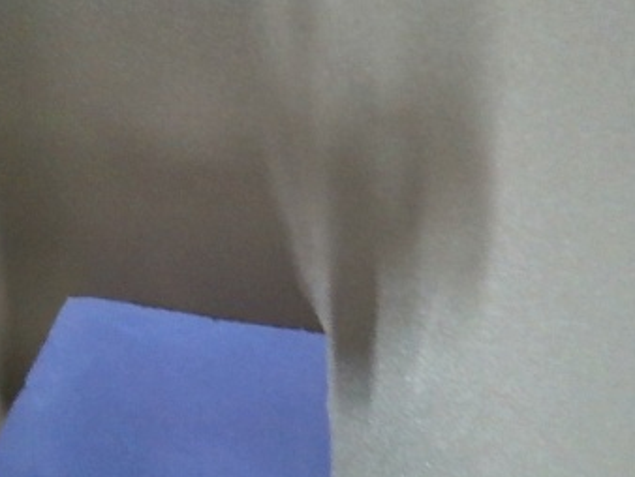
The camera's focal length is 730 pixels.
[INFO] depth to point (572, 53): 14.6 cm.
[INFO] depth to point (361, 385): 17.4 cm.
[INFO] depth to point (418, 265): 16.2 cm.
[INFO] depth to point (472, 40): 14.5 cm.
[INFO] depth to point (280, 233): 15.8 cm.
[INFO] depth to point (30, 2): 13.8 cm.
